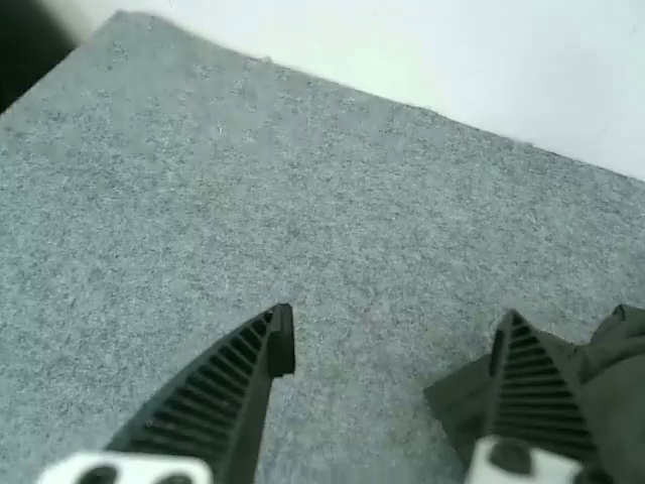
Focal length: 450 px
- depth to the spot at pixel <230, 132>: 0.445 m
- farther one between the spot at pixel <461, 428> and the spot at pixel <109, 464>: the spot at pixel <461, 428>
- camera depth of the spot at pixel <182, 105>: 0.459 m
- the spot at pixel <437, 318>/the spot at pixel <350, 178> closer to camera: the spot at pixel <437, 318>
